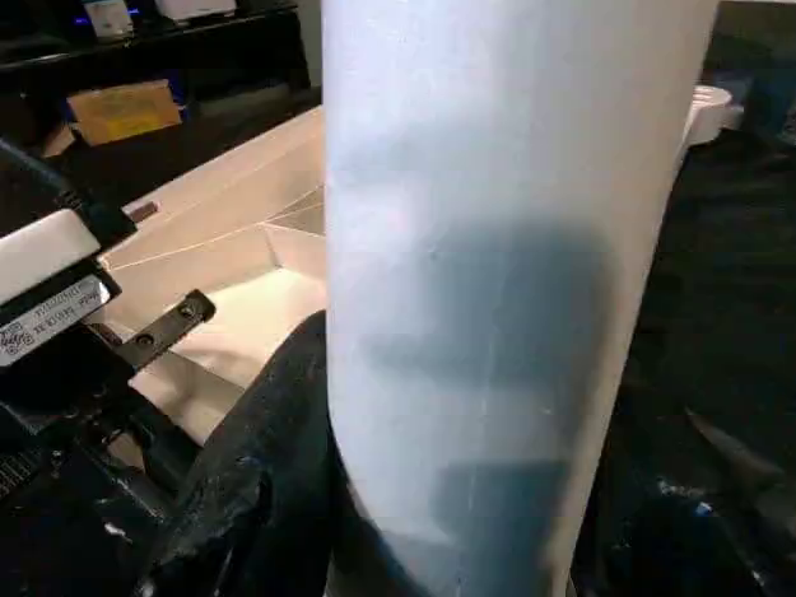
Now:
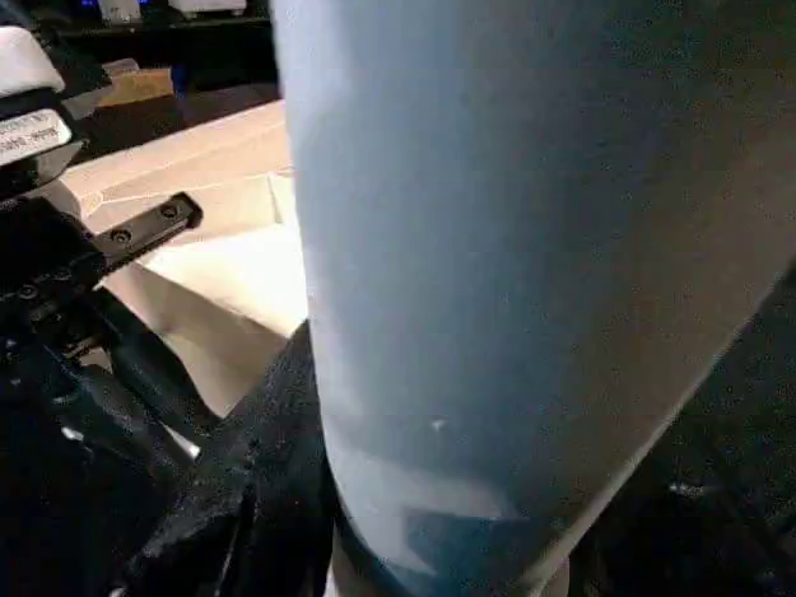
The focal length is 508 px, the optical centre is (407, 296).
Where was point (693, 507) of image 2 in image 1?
on the gripper
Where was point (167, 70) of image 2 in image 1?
[165, 82]
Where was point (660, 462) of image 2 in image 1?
on the gripper
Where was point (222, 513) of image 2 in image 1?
on the gripper
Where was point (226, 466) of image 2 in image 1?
on the gripper
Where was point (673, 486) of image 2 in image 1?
on the gripper
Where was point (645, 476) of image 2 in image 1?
on the gripper
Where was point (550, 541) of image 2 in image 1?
on the gripper
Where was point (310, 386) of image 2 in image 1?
on the gripper
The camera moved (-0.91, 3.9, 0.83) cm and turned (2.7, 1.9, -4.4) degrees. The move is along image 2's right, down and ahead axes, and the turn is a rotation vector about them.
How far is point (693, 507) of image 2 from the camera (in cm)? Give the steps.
Match in image 1: it moves with the camera, so can't triangulate
Estimated depth ≈ 6.5 cm
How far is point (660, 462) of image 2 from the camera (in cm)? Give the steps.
Match in image 1: it moves with the camera, so can't triangulate
Estimated depth ≈ 7.0 cm
